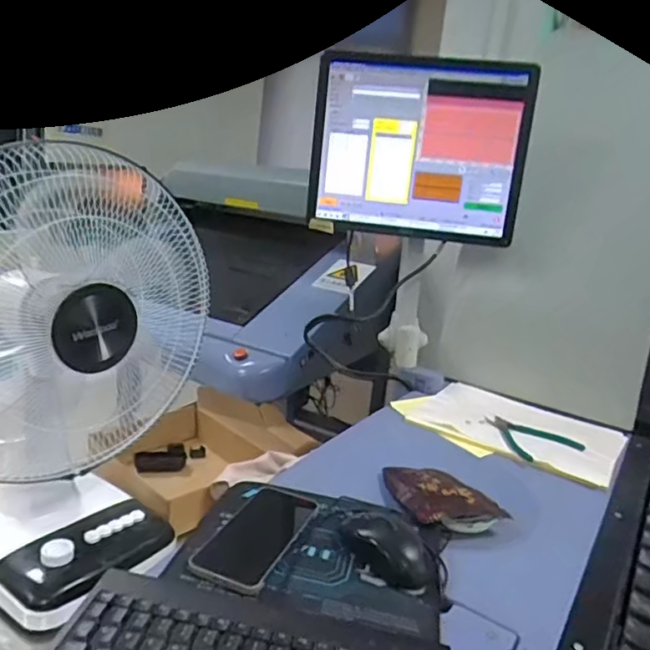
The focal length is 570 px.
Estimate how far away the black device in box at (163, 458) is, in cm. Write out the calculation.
Opposite edges: (135, 467), (186, 454)
Real size across the line of sight ≈ 11.8 cm
Size in pixels = √((186 - 135)² + (467 - 454)²) = 53 px
Distance from the camera = focal length × real size / size in pixels = 570 × 11.8 / 53 = 126.9 cm
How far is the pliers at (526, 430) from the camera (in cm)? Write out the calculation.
Opposite edges: (483, 419), (585, 450)
Real size across the line of sight ≈ 16.9 cm
Size in pixels = √((585 - 483)² + (450 - 419)²) = 107 px
Distance from the camera = focal length × real size / size in pixels = 570 × 16.9 / 107 = 90.0 cm
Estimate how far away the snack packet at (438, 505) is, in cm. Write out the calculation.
Opposite edges: (384, 485), (510, 515)
Real size across the line of sight ≈ 17.0 cm
Size in pixels = √((510 - 384)² + (515 - 485)²) = 130 px
Distance from the camera = focal length × real size / size in pixels = 570 × 17.0 / 130 = 74.5 cm
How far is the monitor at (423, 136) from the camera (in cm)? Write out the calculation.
Opposite edges: (313, 134), (526, 156)
Real size across the line of sight ≈ 37.2 cm
Size in pixels = √((526 - 313)² + (156 - 134)²) = 214 px
Distance from the camera = focal length × real size / size in pixels = 570 × 37.2 / 214 = 99.1 cm
